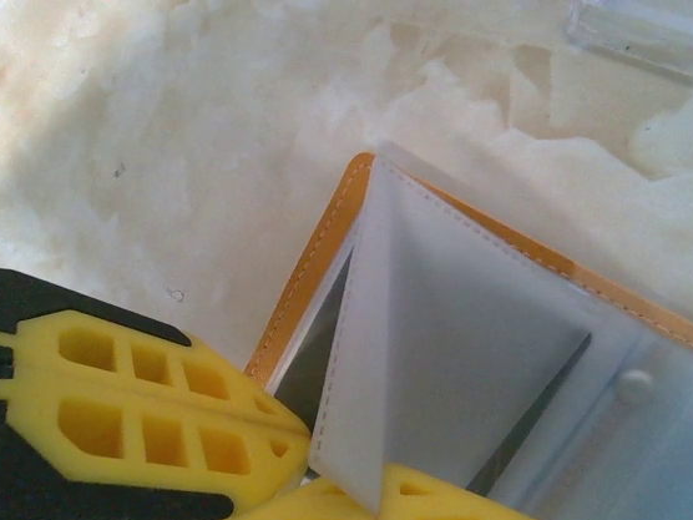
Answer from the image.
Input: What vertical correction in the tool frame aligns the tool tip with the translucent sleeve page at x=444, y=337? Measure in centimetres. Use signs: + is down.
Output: -2.3
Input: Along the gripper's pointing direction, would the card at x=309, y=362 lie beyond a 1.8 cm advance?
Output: Yes.
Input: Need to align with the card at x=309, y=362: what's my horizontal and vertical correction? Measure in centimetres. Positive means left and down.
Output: [1.6, -0.3]
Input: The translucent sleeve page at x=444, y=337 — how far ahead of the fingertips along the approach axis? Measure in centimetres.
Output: 1.9
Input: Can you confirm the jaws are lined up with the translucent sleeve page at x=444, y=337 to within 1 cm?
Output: No.
